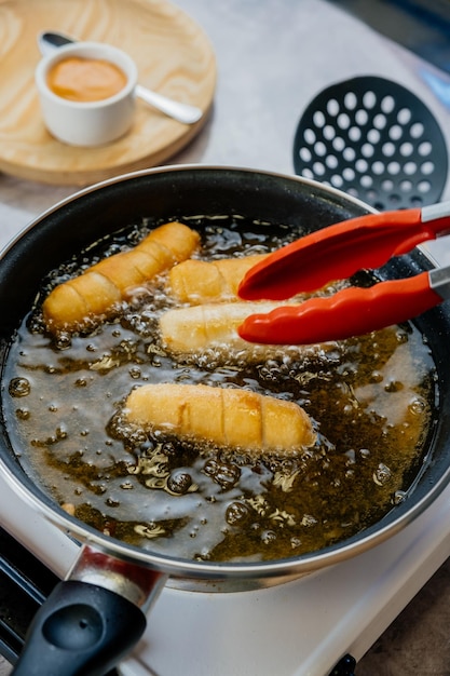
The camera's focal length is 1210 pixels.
In this image, the depth of the white ceramic ramekin is roughly 845 mm.
The camera is separated from the metal spoon by 895 mm.
Subtracting the depth of pixel <120, 404> from that of the orange sauce in cup near <85, 79> gives 181 mm.
The golden fried dough stick near <220, 416> sits 667 mm from the camera.
From where the picture was taken, pixel <21, 29> is about 932 mm away.
